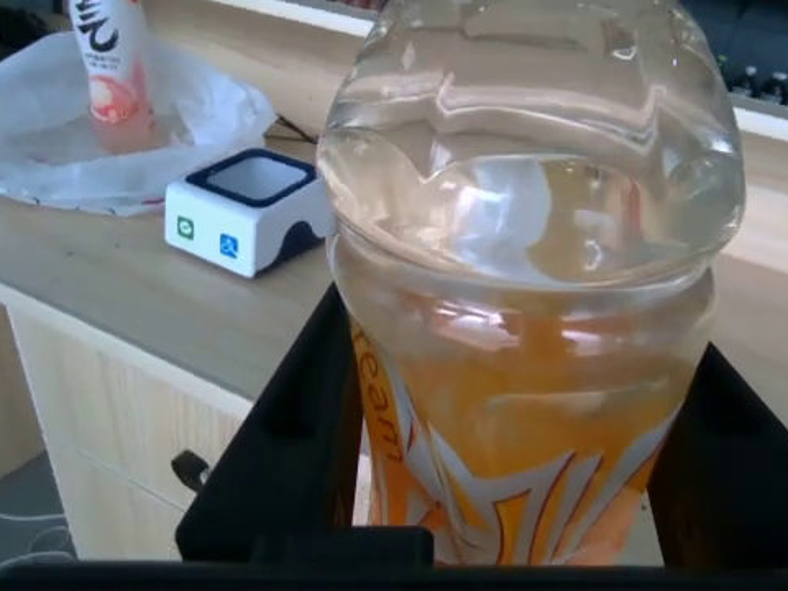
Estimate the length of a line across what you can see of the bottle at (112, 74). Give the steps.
Physical size ≈ 5.9 cm
Opposite edges: (89, 79), (145, 68)
Apparent size = sqrt((145 - 89)^2 + (79 - 68)^2) = 57 px
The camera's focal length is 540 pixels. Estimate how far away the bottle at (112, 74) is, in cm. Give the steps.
Distance from the camera = focal length * physical size / apparent size = 540 * 5.9 / 57 = 55.9 cm
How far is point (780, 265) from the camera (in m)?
0.634
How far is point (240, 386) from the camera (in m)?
0.354
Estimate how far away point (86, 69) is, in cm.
62.9
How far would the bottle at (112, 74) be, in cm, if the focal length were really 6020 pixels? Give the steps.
Distance from the camera = focal length * physical size / apparent size = 6020 * 5.9 / 57 = 623.1 cm
